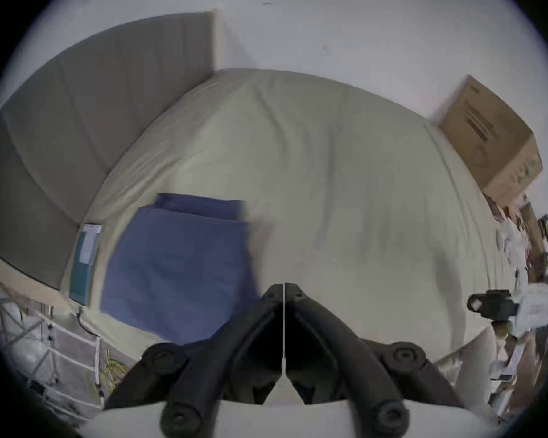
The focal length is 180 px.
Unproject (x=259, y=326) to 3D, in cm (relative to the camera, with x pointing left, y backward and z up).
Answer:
(0.7, -7.0, -4.9)

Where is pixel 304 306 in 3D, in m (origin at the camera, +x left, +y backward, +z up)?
(-0.015, -0.079, -0.044)

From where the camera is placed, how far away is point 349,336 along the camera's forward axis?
5.6cm

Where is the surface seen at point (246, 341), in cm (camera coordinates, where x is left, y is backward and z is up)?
(1.2, -6.0, -4.9)

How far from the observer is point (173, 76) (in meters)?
0.327

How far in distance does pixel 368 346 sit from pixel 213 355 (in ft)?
0.185

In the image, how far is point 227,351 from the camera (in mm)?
51

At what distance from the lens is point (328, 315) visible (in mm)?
71

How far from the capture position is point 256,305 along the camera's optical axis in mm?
87

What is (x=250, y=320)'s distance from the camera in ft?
0.238

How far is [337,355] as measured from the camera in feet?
0.154

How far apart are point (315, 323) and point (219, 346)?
41 millimetres

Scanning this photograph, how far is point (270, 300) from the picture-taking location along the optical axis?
8.9 cm

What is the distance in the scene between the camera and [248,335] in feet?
0.207
